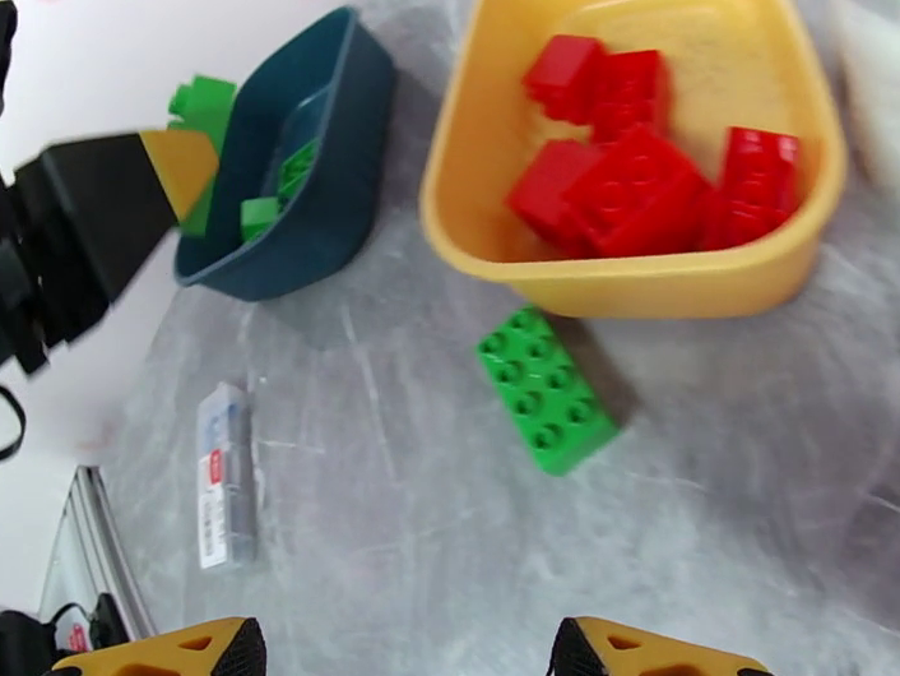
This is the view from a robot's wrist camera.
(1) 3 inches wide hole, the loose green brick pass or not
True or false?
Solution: true
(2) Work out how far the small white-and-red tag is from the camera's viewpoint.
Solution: The small white-and-red tag sits 12.9 inches from the camera.
